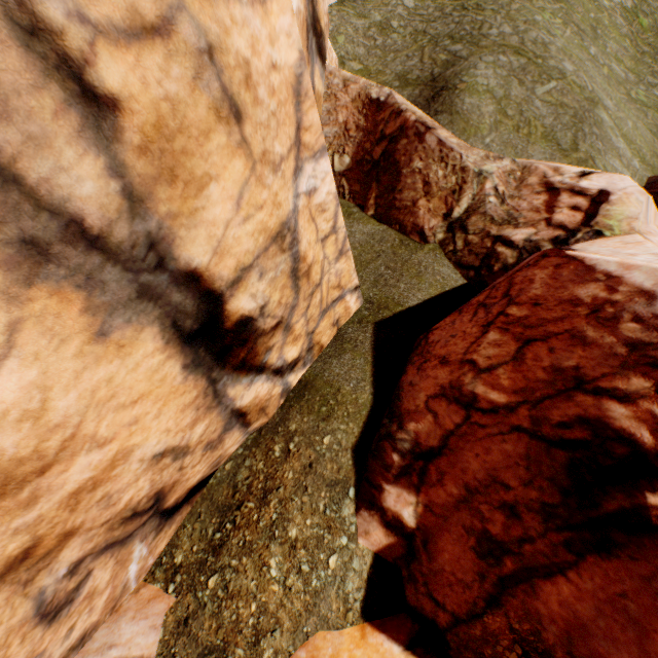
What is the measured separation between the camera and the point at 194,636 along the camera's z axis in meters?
5.47

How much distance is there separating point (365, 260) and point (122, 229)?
333 inches

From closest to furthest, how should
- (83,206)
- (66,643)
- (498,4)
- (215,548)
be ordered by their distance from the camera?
1. (83,206)
2. (66,643)
3. (215,548)
4. (498,4)

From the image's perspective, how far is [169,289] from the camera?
392 cm

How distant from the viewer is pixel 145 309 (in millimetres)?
3756

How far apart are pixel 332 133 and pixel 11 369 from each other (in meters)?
13.6

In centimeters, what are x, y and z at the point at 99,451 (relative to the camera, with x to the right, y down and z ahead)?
(-282, 151, 403)

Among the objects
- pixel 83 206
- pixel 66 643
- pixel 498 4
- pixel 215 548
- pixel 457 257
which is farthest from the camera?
pixel 498 4

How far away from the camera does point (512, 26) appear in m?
15.6

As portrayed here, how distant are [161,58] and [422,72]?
16109mm

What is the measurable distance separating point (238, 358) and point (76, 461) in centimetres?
260

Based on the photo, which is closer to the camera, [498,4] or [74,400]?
[74,400]

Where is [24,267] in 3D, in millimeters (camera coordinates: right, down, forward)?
(-2429, -487, 2621)

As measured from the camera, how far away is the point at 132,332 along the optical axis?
3.73 m

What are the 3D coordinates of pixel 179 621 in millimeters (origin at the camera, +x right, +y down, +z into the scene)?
(-2579, 5043, 5672)

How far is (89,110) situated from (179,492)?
20.0 feet

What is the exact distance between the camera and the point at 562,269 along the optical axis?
643 cm

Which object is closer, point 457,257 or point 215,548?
point 215,548

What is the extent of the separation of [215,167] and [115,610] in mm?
7528

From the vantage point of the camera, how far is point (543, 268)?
6.71m

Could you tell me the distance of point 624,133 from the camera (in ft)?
44.7

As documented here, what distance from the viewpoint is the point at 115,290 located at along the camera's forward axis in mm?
3354

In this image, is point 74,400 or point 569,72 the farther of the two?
point 569,72
